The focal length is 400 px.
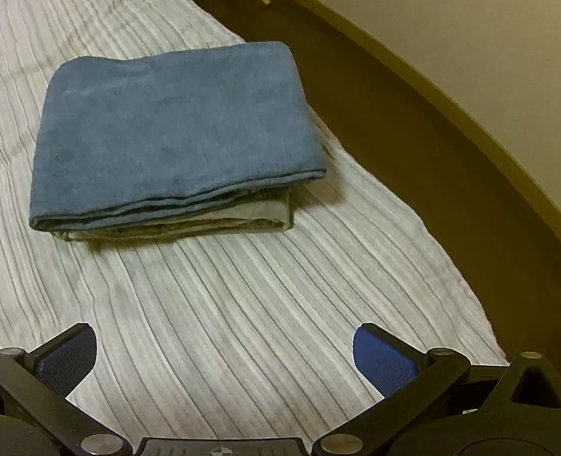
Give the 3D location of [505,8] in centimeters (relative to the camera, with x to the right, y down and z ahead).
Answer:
(65.6, -60.5, 91.9)

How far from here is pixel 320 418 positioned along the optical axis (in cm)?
34.3

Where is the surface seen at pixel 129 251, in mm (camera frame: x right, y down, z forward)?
(-166, 26, 436)

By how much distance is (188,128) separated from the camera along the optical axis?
0.459 metres

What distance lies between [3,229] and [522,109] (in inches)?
52.55

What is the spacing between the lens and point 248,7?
5.905 feet

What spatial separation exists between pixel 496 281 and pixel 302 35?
126.4cm

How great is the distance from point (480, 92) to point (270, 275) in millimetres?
1160

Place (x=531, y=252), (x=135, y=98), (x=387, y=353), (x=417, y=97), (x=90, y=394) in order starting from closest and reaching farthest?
(x=387, y=353) < (x=90, y=394) < (x=135, y=98) < (x=531, y=252) < (x=417, y=97)

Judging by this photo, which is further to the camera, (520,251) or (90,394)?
(520,251)

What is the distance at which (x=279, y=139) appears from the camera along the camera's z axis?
0.452m

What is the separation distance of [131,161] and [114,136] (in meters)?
0.045

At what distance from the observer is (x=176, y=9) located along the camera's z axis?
26.36 inches

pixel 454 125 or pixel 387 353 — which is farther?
pixel 454 125

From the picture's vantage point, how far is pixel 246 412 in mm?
347

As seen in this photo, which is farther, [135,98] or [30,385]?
[135,98]

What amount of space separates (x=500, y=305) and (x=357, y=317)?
0.987m

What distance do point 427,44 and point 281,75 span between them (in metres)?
1.049

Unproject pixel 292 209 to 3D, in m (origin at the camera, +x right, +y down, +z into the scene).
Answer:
(0.013, -0.021, 0.456)

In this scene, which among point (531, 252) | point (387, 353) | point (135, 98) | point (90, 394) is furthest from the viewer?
point (531, 252)

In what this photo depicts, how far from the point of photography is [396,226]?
448 mm

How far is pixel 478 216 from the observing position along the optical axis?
4.212 feet

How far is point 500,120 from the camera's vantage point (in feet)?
3.947
